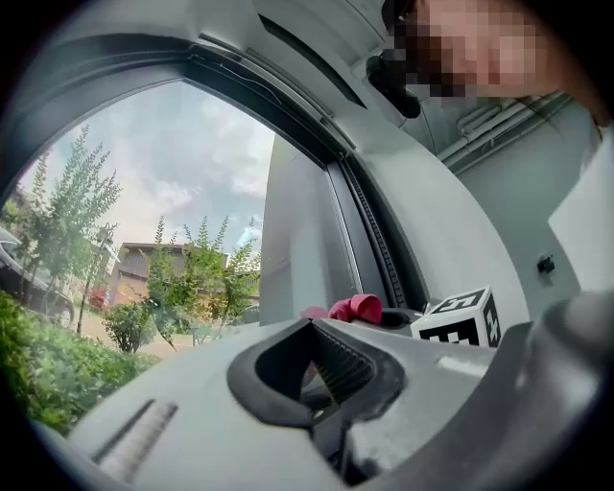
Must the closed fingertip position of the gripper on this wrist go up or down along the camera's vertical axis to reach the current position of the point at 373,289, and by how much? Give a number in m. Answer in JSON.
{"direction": "down", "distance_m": 0.049}

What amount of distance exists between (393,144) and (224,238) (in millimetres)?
2257

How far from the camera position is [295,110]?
368mm

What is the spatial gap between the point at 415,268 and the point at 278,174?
4.512 ft

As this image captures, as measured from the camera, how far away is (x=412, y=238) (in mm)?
336

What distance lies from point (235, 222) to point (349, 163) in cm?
199.5

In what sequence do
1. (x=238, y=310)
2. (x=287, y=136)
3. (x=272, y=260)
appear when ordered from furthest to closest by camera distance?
(x=238, y=310) → (x=272, y=260) → (x=287, y=136)

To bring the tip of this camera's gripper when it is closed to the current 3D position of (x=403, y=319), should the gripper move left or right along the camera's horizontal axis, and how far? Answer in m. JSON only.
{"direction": "right", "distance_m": 0.136}

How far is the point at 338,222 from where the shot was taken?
1.641 feet

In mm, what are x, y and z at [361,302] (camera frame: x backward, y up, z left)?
(-197, -84, -78)

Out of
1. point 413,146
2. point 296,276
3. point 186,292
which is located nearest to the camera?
point 413,146

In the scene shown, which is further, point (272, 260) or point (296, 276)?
point (272, 260)

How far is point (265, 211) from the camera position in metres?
1.276

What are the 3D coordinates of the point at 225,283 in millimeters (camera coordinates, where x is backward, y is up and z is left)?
(-1911, -560, 1196)

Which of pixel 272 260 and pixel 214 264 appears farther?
pixel 214 264

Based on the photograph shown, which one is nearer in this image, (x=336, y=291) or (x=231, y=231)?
(x=336, y=291)

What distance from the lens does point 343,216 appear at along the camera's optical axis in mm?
439

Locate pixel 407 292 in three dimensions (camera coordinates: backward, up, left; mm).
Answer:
(-283, -107, -225)

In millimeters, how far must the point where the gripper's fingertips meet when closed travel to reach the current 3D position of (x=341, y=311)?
124

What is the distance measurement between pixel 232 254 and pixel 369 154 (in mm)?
2142

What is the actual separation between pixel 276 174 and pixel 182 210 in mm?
1483

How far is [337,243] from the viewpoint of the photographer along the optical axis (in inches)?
18.71

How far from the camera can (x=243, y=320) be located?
6.502 ft

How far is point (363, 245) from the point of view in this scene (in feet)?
1.190

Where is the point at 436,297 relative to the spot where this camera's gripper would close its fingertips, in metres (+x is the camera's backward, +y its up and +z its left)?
(-0.145, -0.067, -0.286)

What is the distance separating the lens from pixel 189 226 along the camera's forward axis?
173.2 cm

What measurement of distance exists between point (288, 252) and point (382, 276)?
0.550 meters
